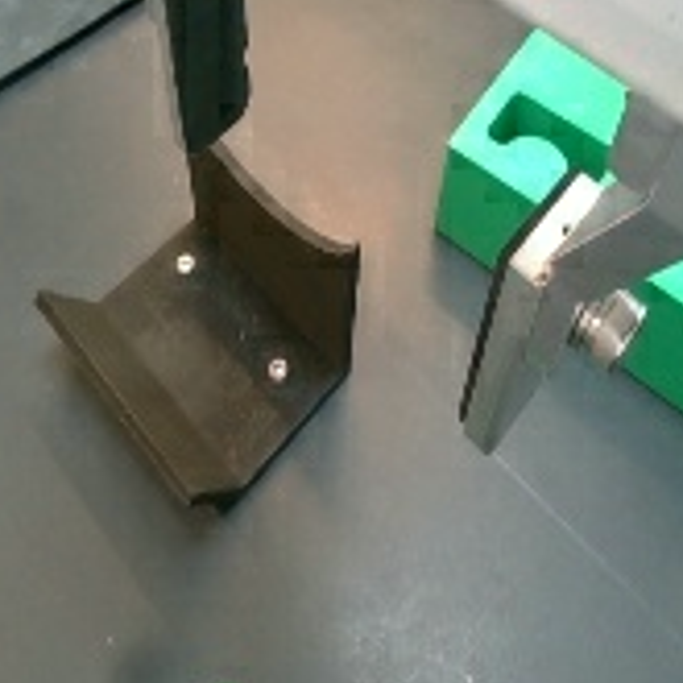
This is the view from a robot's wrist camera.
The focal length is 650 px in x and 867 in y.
Judging from the image, how far is the spot at (22, 64) from the spot at (436, 453) (cm)? Format: JSON

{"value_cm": 34.2}

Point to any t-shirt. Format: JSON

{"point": null}

Point to any fixture, then give the depth in cm. Format: JSON

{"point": [209, 349], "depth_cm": 33.7}

Distance of the spot at (473, 300) from camera < 90 cm? Format: JSON

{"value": true}

